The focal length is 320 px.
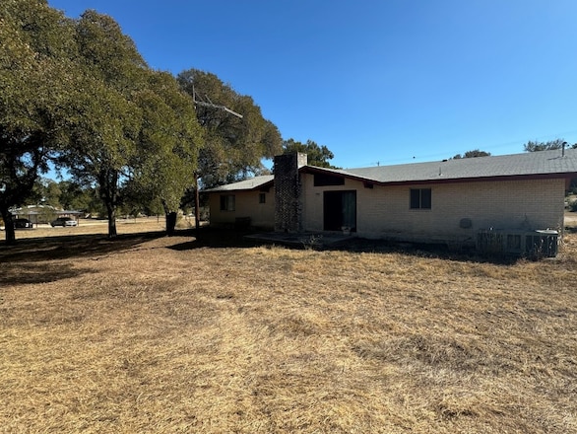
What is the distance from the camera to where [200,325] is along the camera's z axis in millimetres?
4600

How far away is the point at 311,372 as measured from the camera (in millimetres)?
3263

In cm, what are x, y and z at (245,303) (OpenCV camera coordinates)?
(-75, 151, 566)

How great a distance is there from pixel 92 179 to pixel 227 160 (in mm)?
7612

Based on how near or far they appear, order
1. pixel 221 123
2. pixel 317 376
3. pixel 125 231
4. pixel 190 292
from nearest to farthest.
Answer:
pixel 317 376
pixel 190 292
pixel 221 123
pixel 125 231

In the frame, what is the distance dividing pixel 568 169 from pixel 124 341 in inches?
502

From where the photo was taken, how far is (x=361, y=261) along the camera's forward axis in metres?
9.17

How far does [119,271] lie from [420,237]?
10682 millimetres

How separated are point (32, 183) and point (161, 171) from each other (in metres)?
8.34

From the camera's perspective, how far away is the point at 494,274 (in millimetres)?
7336

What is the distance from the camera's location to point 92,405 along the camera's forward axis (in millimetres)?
2753

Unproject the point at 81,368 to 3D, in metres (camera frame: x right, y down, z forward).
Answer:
(-2.13, 1.56, 3.39)

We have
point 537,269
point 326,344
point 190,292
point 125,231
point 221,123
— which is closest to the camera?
point 326,344

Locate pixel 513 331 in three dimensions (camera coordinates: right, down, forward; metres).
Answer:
(2.96, 1.51, 4.14)

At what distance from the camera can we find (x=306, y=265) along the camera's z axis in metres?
8.84

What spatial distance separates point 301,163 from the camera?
15.9 m

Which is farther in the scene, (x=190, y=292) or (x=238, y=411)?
(x=190, y=292)

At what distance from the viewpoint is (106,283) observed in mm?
7290

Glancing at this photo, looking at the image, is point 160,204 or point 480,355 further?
point 160,204

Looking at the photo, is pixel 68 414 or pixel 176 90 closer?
pixel 68 414

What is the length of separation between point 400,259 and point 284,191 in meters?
7.92

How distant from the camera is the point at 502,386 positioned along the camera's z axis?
2.93 meters

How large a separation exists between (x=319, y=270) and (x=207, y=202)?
19.5 m
